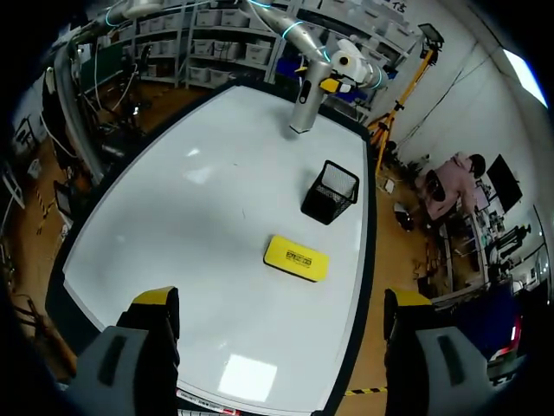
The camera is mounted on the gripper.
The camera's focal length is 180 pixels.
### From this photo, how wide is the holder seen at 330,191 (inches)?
3.0

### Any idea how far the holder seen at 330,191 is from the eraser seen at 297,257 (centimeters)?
12.6

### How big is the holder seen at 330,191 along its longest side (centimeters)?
11.8

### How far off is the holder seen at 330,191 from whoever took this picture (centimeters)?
30.5

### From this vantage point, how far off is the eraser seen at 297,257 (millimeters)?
302

